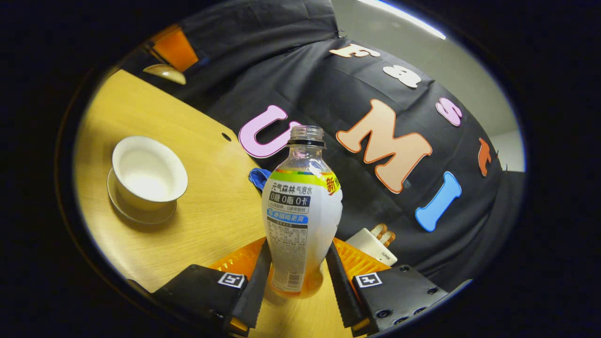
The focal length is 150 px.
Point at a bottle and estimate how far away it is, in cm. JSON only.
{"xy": [301, 200], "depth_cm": 9.1}
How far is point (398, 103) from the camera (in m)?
0.56
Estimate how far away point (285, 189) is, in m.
0.09
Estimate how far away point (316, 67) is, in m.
0.73
